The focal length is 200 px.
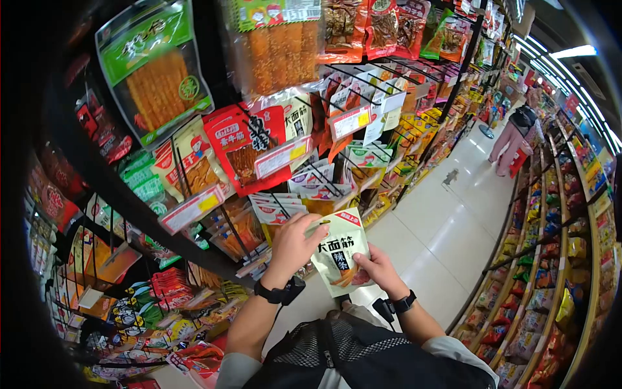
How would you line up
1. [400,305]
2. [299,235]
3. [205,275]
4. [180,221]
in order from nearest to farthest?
1. [180,221]
2. [299,235]
3. [400,305]
4. [205,275]

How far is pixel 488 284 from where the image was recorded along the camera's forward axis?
1.23 m

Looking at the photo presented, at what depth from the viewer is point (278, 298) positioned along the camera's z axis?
0.34 meters

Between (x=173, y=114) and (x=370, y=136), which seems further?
(x=370, y=136)

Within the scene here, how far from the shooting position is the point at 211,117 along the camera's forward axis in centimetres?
39.5

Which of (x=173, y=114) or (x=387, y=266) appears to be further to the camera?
(x=387, y=266)

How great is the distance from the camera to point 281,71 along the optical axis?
0.27 metres

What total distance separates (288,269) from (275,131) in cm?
31.2

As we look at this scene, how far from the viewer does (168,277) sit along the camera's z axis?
0.45 m

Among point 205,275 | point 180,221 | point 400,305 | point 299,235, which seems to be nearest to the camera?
point 180,221

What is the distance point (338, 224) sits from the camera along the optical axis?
16.29 inches

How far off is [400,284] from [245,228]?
20.68 inches

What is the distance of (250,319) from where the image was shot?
306 millimetres

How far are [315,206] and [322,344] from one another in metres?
0.54

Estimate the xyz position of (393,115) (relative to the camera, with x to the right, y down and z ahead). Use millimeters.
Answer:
(252, -305, 684)

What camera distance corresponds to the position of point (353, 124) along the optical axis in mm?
337

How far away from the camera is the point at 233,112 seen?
0.39m

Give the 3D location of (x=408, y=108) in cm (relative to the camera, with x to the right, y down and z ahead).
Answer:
(38.7, -41.3, 82.2)

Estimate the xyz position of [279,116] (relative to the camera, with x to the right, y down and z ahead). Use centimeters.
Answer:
(-10.6, -18.1, 41.9)

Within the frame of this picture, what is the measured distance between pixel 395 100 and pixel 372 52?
0.20m

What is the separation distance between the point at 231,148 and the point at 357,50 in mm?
397

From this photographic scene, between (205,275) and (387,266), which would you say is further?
(205,275)

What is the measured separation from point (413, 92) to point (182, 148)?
88.7 cm
